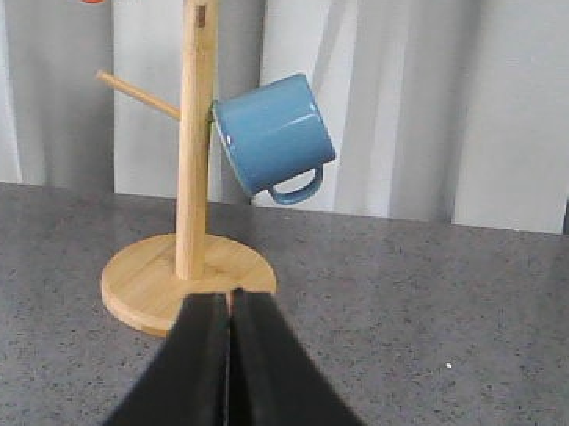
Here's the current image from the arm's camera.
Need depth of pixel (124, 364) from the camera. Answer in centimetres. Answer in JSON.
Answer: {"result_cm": 49.8}
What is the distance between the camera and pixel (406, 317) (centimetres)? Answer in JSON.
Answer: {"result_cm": 57.2}
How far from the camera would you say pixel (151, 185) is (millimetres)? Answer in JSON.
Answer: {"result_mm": 730}
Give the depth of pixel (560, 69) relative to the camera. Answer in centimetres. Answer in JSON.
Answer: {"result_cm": 63.5}
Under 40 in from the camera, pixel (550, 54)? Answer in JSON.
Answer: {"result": true}
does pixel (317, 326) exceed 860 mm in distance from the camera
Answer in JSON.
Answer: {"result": false}
